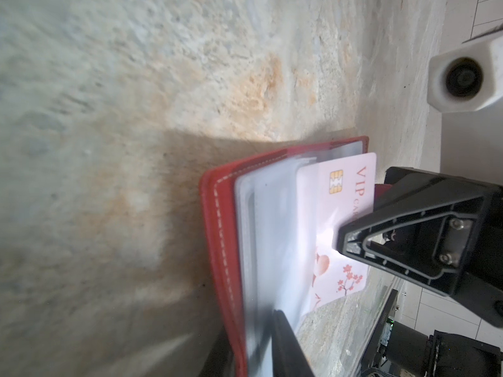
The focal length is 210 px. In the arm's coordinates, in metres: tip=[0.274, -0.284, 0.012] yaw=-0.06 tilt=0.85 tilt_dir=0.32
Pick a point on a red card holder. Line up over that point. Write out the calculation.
Red card holder: at (216, 187)
Where the gripper would land: (248, 316)
Error right in the picture ≈ -0.021 m
Error up in the picture ≈ 0.058 m
Picture right, in the arm's axes = (cos(yaw), sin(yaw)) = (cos(-0.06), sin(-0.06)) = (0.998, -0.060)
Picture up, in the arm's axes = (-sin(yaw), cos(yaw)) = (0.060, 0.998)
Move = error right * picture right + error up * picture up = -0.021 * (0.998, -0.060) + 0.058 * (0.060, 0.998) = (-0.017, 0.059) m
Goal = tip + move = (0.274, -0.284) + (-0.017, 0.059) = (0.257, -0.225) m
Distance to move = sqrt((-0.017)^2 + 0.059^2) = 0.061 m
Lined up already (within 0.02 m)? 0.061 >= 0.02, so no
